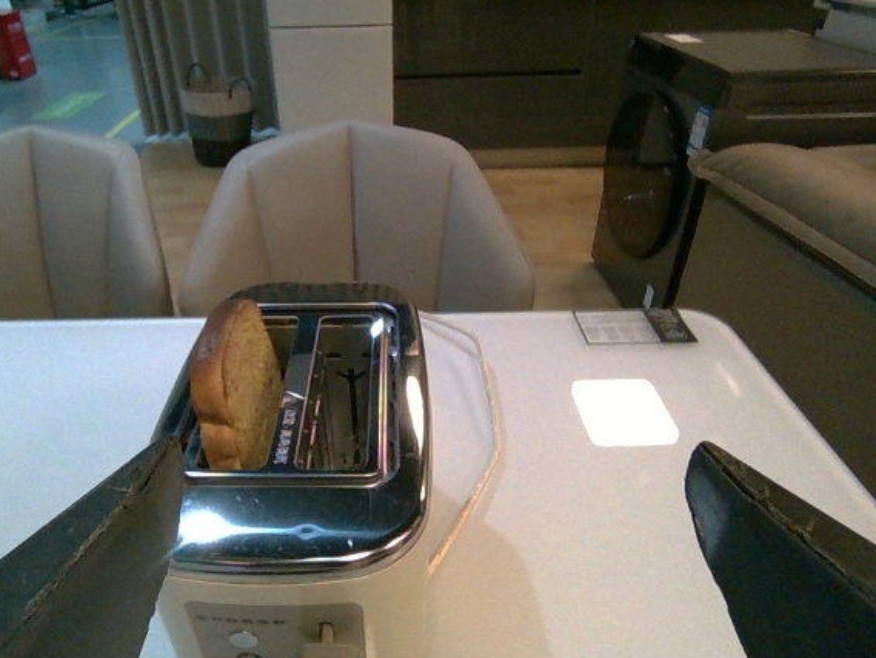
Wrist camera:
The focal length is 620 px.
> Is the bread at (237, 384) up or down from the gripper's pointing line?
Move down.
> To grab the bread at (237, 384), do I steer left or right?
The bread at (237, 384)? left.
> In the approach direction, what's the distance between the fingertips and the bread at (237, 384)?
7.8 inches along the approach axis.
